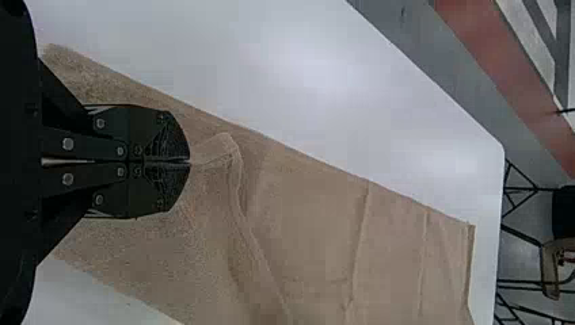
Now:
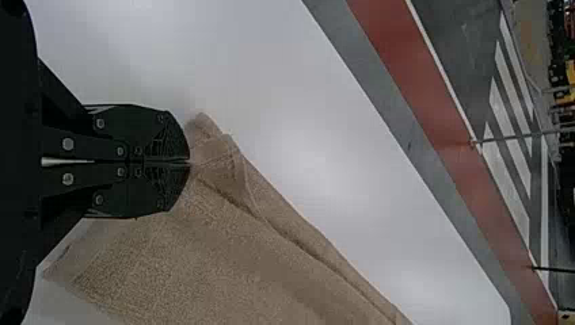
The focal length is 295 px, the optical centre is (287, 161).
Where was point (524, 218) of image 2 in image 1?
[548, 62]
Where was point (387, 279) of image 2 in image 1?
[335, 138]
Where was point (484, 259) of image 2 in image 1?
[503, 115]
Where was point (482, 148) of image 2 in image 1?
out of view
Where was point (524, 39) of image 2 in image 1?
out of view
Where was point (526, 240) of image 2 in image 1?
[551, 85]
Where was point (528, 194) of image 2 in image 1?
[553, 34]
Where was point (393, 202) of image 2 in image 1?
[331, 55]
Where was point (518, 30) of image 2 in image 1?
out of view
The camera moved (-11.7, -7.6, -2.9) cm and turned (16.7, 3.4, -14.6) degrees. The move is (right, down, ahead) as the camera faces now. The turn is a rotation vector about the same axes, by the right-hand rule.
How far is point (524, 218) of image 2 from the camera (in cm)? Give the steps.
Match in image 1: (548, 62)
Lens distortion: small
With the camera's turn undone = (548, 62) rotated by (-16.7, -3.4, 14.6) degrees = (518, 214)
Disparity in x = 518 - 524 = -6 px, too small to triangulate
Depth by eye: about 447.0 cm
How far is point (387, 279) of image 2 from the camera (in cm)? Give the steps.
Match in image 1: (335, 138)
Lens distortion: small
With the camera's turn undone = (335, 138) rotated by (-16.7, -3.4, 14.6) degrees = (311, 235)
Disparity in x = 311 - 387 = -76 px
Pixels from centre = 311 - 287 = 24 px
Depth = (focal length * move right - pixels from centre * move ahead) / disparity = (295 * (-11.7) - 24 * (-2.9)) / (-76) = (-3451.5 - (-69.6)) / (-76) = -3381.9 / (-76) = 44.5 cm
